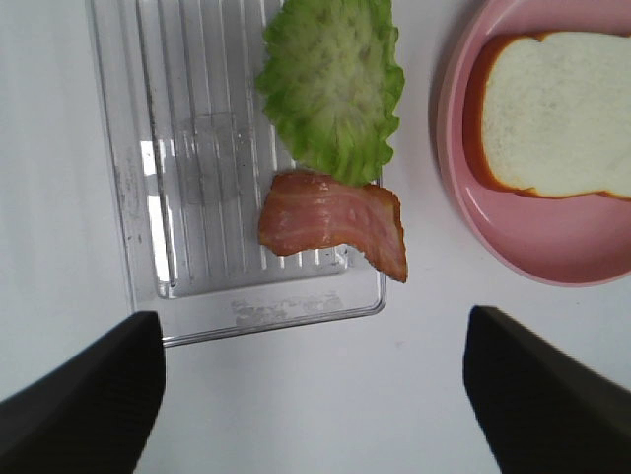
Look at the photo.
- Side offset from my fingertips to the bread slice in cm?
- right 14.4 centimeters
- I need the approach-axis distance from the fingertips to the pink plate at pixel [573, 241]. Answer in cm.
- around 20.5 centimeters
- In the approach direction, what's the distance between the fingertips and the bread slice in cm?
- around 19.5 centimeters
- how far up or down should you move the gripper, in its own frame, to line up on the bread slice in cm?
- up 2.2 centimeters
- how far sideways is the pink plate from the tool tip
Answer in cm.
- right 18.2 centimeters
